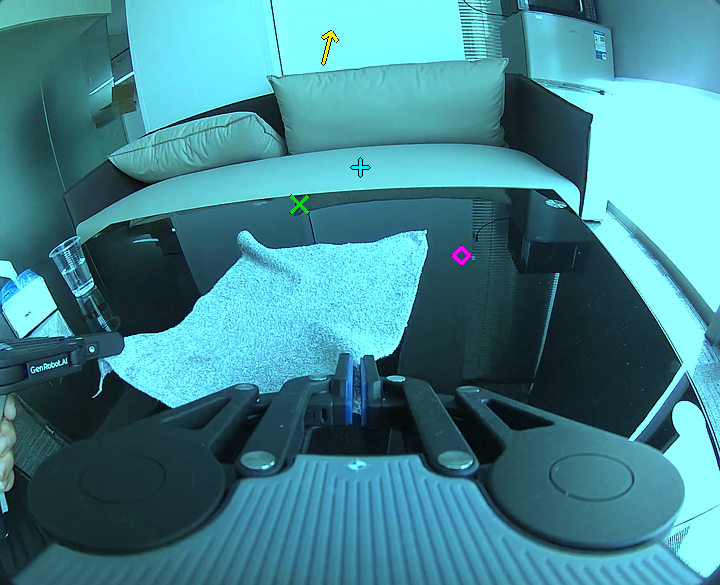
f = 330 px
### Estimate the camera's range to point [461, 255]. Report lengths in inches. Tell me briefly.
The range from the camera to point [461, 255] is 15 in.

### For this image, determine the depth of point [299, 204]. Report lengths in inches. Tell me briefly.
From the viewpoint of this photo, point [299, 204] is 24 in away.

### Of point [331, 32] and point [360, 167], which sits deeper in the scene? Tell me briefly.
Of point [331, 32] and point [360, 167], the more remote from the camera is point [331, 32].

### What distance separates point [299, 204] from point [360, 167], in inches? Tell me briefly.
Between point [299, 204] and point [360, 167], the distance is 16 in.

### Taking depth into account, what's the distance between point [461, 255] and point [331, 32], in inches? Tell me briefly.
distance from point [461, 255] to point [331, 32] is roughly 60 in

